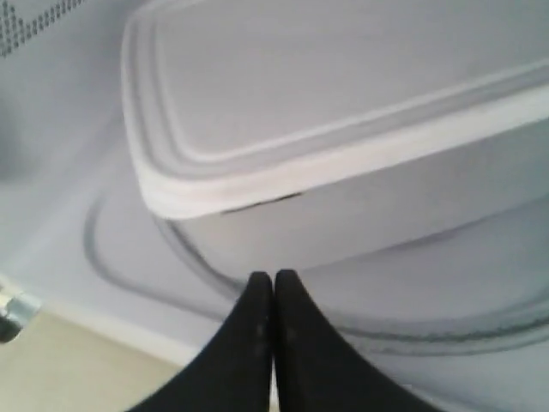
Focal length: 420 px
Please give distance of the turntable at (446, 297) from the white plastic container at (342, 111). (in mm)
Estimated: 77 millimetres.
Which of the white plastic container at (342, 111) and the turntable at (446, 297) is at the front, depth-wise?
The closer one is the white plastic container.
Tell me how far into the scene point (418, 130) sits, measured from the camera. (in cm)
It's roughly 9.7 centimetres from the lens.
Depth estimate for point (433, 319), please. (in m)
Looks like 0.138 metres.
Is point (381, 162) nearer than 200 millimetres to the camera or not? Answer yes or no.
yes
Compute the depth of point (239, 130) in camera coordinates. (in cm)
Close to 10.9 centimetres.
